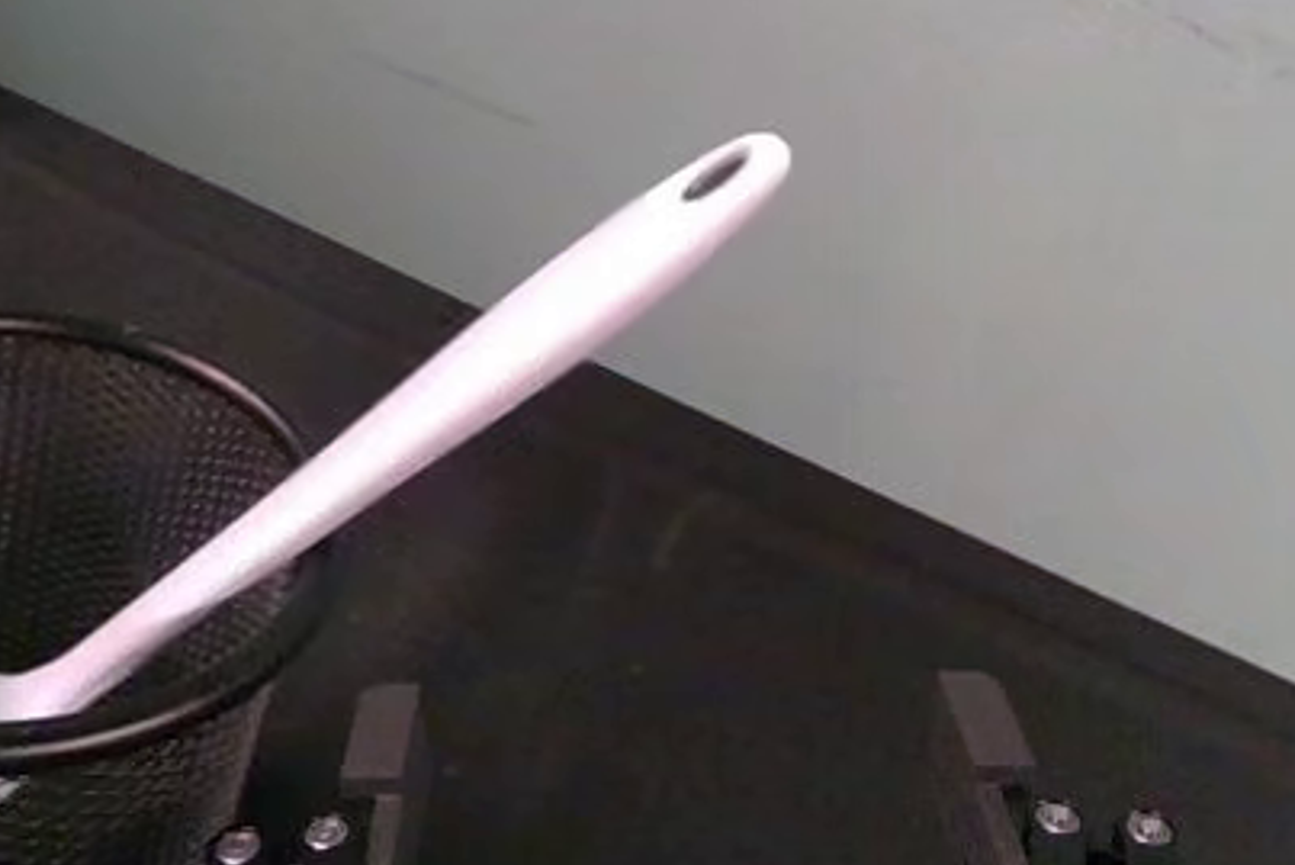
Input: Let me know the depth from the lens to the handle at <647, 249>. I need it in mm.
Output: 166 millimeters.
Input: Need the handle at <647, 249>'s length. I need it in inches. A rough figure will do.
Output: 5 inches.
